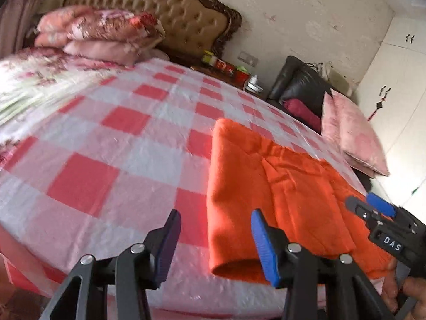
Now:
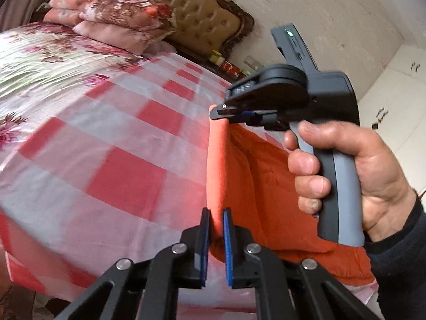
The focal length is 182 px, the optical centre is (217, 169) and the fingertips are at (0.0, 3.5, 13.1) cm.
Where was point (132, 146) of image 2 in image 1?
[91, 151]
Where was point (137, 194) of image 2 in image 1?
[88, 193]
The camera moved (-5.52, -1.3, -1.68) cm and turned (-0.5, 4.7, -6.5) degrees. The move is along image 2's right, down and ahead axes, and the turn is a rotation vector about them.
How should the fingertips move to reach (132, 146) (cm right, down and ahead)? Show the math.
In image 1: (91, 151)
Lens distortion: too large to triangulate
Depth ≈ 15.4 cm
Right of the camera ≈ -7.9 cm
Down from the camera ≈ -2.1 cm
From the fingertips = (right, down, depth) − fingertips = (-7.9, -2.1, 15.4) − (0.0, 3.5, 13.1) = (-7.9, -5.6, 2.3) cm
Between the fingers? no
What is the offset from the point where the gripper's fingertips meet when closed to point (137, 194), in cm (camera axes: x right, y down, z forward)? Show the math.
In image 1: (88, 193)
Lens distortion: too large to triangulate
Depth ≈ 12.8 cm
Right of the camera ≈ -6.1 cm
Down from the camera ≈ 1.9 cm
From the fingertips = (right, down, depth) − fingertips = (-6.1, 1.9, 12.8) − (0.0, 3.5, 13.1) = (-6.1, -1.6, -0.3) cm
Between the fingers? no
